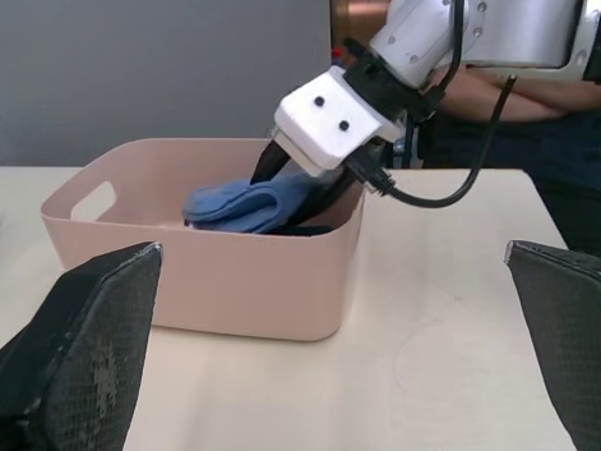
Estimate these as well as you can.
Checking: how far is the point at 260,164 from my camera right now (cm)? approx. 36.3 cm
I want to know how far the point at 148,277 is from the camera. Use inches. approx. 3.5 in
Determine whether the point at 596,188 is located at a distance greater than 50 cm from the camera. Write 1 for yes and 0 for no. 1
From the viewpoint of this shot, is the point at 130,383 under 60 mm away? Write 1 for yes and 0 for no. 0
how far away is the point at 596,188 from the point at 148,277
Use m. approx. 1.098 m
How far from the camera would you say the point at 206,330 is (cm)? approx. 36.7 cm
